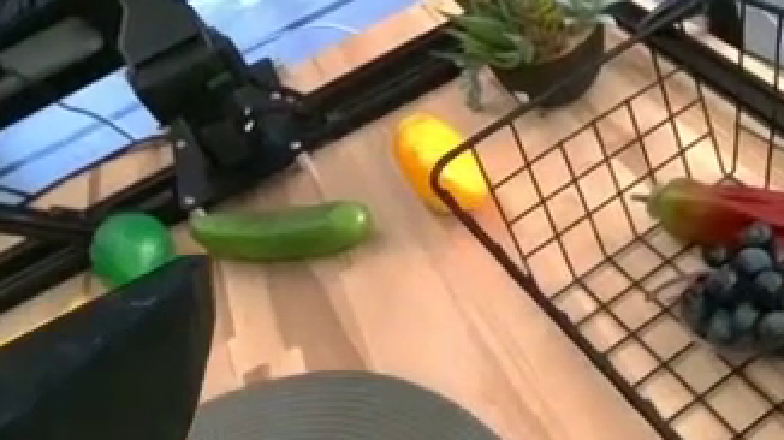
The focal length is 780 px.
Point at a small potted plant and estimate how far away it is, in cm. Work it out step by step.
Pixel: (527, 27)
Endpoints: (455, 40), (601, 36)
Span in the image = √((601 − 455)² + (40 − 36)²) = 146 px
Real span ≈ 11.6 cm
Depth = focal length × real span ÷ span in the image = 780 × 11.6 ÷ 146 = 62.0 cm
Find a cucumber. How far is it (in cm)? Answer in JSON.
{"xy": [304, 232], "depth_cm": 60.0}
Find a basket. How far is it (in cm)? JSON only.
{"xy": [746, 97], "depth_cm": 56.2}
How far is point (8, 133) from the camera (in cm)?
102.1
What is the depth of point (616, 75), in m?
0.65
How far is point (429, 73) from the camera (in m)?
0.74
